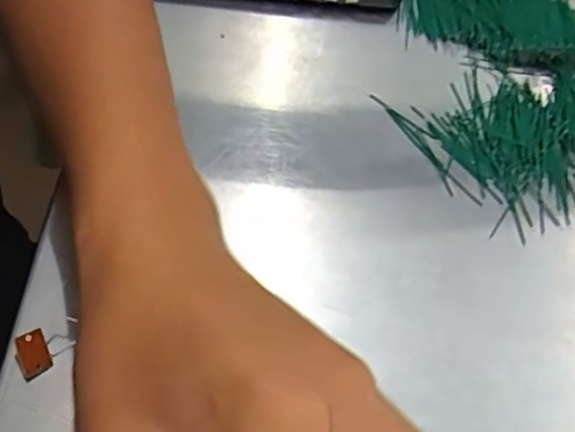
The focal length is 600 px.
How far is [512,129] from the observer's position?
338mm

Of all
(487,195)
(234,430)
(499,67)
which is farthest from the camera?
(499,67)

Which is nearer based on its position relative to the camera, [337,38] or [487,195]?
[487,195]

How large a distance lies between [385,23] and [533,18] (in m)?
0.086

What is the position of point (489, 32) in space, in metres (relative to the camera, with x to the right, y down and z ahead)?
(0.120, -0.109, 0.370)

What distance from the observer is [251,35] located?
35.0 centimetres

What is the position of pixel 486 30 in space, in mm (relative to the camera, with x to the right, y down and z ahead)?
(118, -111, 370)

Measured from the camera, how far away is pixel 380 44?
0.365 meters

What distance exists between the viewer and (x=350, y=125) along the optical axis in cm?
33.7

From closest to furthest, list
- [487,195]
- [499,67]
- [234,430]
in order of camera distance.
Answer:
[234,430], [487,195], [499,67]

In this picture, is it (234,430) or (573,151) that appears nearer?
(234,430)

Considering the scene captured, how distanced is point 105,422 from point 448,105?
254 mm

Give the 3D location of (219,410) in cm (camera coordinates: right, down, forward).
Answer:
(-1.8, 5.1, 15.8)

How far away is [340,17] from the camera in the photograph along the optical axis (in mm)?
373

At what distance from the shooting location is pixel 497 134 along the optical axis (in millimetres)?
335

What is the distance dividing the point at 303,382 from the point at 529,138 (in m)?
0.230

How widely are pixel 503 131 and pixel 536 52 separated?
0.201 feet

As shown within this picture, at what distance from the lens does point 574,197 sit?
12.75 inches

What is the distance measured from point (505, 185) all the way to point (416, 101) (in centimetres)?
6.6

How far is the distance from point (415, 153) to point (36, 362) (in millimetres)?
212

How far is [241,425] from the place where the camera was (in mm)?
154

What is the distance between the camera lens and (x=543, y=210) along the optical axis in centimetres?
31.8

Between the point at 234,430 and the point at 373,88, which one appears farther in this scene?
the point at 373,88
